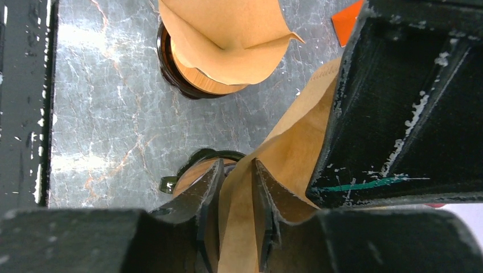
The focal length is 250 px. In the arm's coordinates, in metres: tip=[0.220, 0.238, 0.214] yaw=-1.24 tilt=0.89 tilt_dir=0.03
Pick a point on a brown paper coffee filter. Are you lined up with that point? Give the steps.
Brown paper coffee filter: at (232, 35)
Where the gripper would land if it went straight down: (237, 164)
Error right in the image ≈ 0.027 m (measured parallel to the ground, though from here the point appears left of the landing spot)
Error up in the image ≈ 0.111 m
Image right, in the arm's axes = (cos(yaw), sin(yaw)) = (cos(-1.24), sin(-1.24)) = (0.325, -0.946)
Image up, in the arm's axes = (-sin(yaw), cos(yaw)) = (0.946, 0.325)
Move = error right × image right + error up × image up = 0.027 × (0.325, -0.946) + 0.111 × (0.946, 0.325) = (0.114, 0.011) m
Target = tip + move = (0.220, 0.238) + (0.114, 0.011) = (0.334, 0.249) m
Distance to move = √(0.114² + 0.011²) = 0.115 m
Lined up (within 0.02 m)? 0.115 ≥ 0.02, so no
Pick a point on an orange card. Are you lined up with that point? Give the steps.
Orange card: at (344, 18)
Where the gripper would land if it went straight down: (237, 164)
Error right in the image ≈ 0.239 m
Error up in the image ≈ 0.191 m
Image right, in the arm's axes = (cos(yaw), sin(yaw)) = (cos(-1.24), sin(-1.24)) = (0.325, -0.946)
Image up, in the arm's axes = (-sin(yaw), cos(yaw)) = (0.946, 0.325)
Move = error right × image right + error up × image up = 0.239 × (0.325, -0.946) + 0.191 × (0.946, 0.325) = (0.258, -0.164) m
Target = tip + move = (0.220, 0.238) + (0.258, -0.164) = (0.478, 0.074) m
Distance to move = √(0.258² + (-0.164)²) = 0.306 m
Lined up (within 0.02 m)? 0.306 ≥ 0.02, so no
